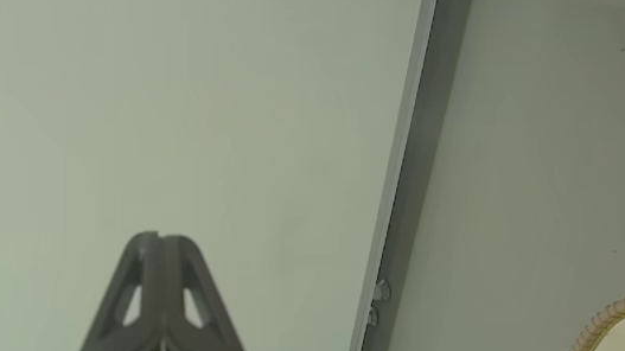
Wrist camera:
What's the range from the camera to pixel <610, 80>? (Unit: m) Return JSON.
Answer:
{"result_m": 0.651}
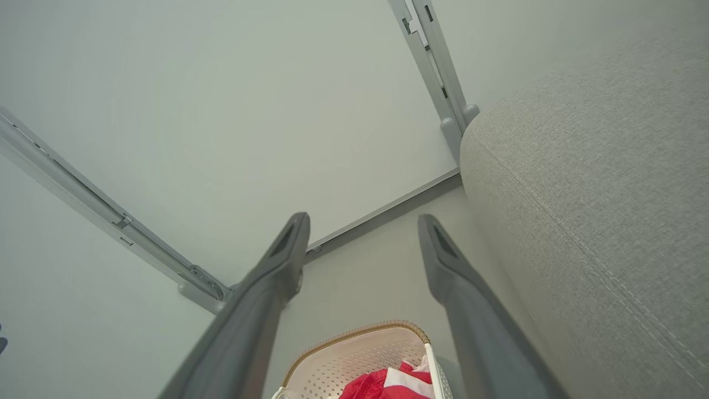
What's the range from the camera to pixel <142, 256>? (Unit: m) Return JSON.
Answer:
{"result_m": 0.774}
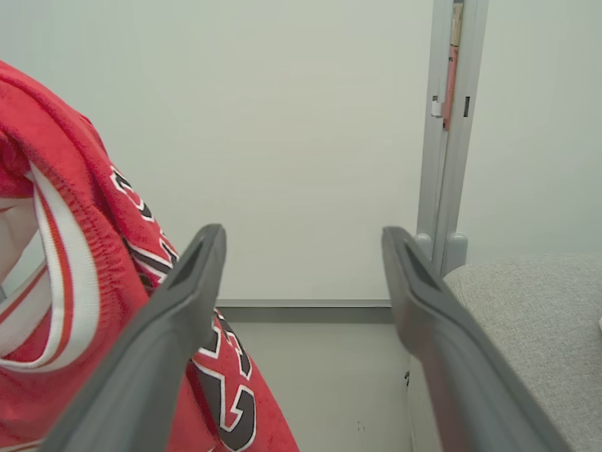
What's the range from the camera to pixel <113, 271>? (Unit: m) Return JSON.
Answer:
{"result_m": 0.166}
